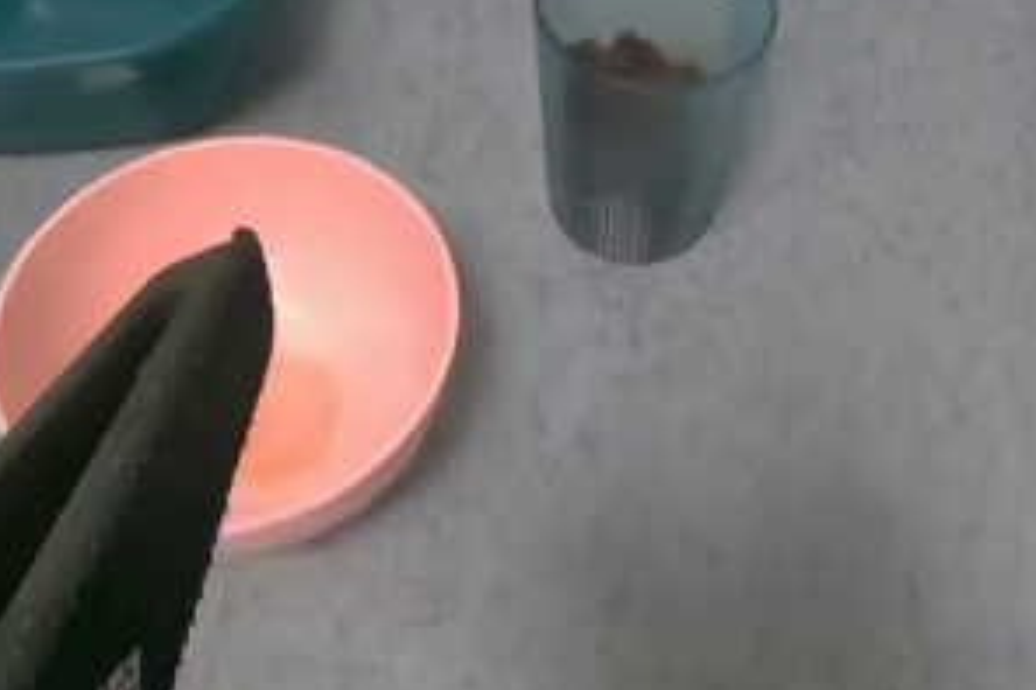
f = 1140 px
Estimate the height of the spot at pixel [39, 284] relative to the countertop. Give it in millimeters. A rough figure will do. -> 62 millimetres
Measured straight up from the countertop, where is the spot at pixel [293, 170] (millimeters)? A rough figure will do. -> 64 millimetres
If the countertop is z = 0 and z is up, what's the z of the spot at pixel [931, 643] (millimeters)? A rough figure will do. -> 0 millimetres
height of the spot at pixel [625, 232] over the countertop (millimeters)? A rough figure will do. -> 22 millimetres
